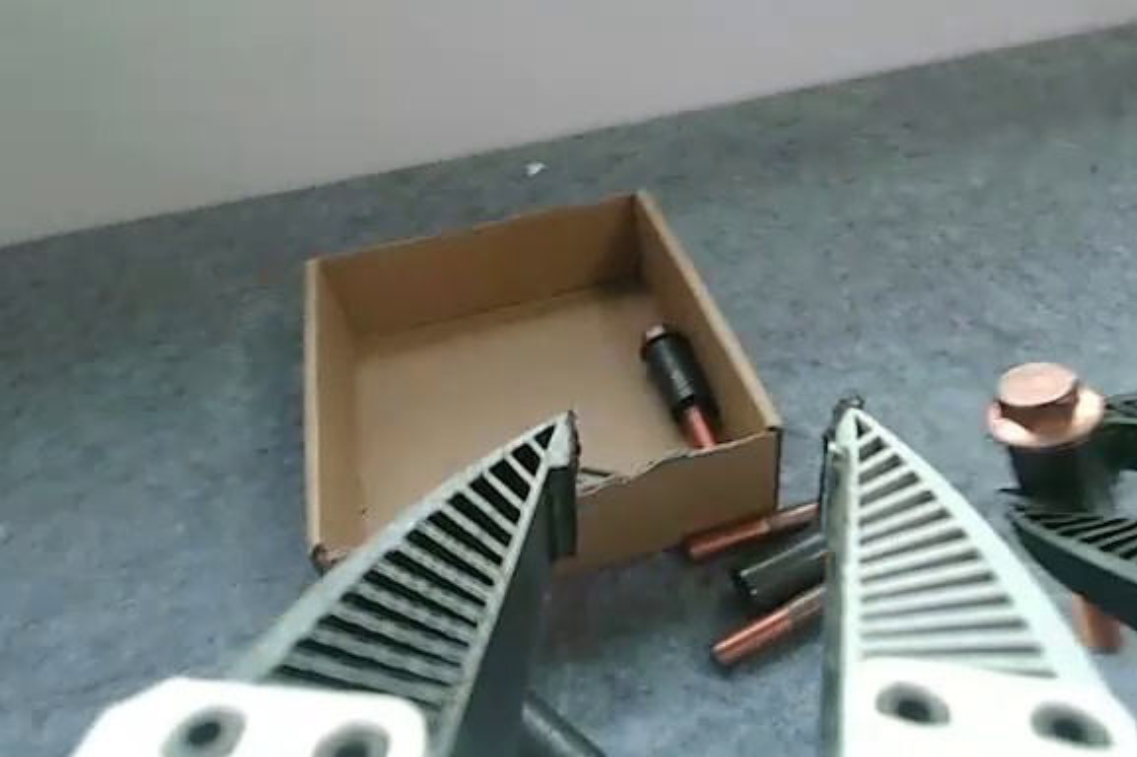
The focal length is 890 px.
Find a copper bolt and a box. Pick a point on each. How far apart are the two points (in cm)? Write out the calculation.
Copper bolt: pixel (706, 545), depth ≈ 30.5 cm
Box: pixel (448, 340), depth ≈ 40.4 cm
Offset across the image ≈ 12.7 cm
Depth offset = 40.4 - 30.5 = 9.9 cm
Straight-line distance = sqrt(offset across the image^2 + depth offset^2) = sqrt(12.7^2 + 9.9^2) = 16.1 cm
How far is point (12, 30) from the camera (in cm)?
42.5
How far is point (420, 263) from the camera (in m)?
0.390
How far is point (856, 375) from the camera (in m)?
0.369
